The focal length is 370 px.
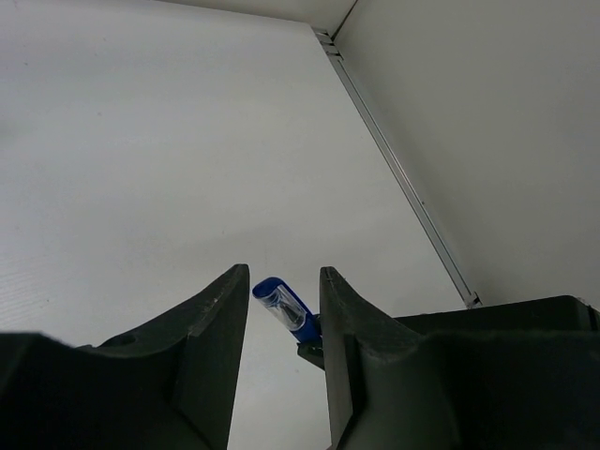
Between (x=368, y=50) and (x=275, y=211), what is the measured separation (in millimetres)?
504

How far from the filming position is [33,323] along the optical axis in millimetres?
335

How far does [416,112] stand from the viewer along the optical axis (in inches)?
29.97

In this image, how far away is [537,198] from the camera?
635mm

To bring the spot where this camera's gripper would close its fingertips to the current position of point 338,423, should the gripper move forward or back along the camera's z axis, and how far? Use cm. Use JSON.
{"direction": "back", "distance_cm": 6.4}

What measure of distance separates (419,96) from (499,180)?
23.3 cm

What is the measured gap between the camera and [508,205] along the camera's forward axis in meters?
0.67

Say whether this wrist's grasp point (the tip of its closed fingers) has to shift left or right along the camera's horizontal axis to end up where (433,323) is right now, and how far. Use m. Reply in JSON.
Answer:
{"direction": "right", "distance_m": 0.071}

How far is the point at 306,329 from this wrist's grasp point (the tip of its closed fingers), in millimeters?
39

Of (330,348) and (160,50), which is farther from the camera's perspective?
(160,50)

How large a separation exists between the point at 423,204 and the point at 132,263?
56.3 centimetres

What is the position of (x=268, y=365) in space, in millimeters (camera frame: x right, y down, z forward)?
(-33, 158, 430)

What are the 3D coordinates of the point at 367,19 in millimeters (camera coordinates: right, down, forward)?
(156, -461, 790)

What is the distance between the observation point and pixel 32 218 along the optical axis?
14.54 inches

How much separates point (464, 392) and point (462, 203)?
779mm

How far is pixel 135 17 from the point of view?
542 mm

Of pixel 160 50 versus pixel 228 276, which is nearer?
pixel 228 276

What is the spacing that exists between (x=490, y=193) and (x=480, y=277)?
17.2 cm

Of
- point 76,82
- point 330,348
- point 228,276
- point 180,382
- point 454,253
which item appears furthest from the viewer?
point 454,253

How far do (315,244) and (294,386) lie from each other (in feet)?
0.65

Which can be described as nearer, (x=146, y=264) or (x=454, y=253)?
(x=146, y=264)

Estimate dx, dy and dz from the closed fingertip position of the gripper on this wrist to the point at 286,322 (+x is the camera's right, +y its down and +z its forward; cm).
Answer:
(0.1, 2.3, 1.3)

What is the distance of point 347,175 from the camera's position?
0.64m

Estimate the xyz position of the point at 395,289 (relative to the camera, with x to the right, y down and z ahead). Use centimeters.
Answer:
(15.8, 9.3, 58.4)

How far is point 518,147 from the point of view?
63.8 cm

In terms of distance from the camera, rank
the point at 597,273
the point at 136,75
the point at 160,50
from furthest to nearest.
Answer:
the point at 597,273 > the point at 160,50 > the point at 136,75

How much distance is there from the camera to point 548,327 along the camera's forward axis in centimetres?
15.2
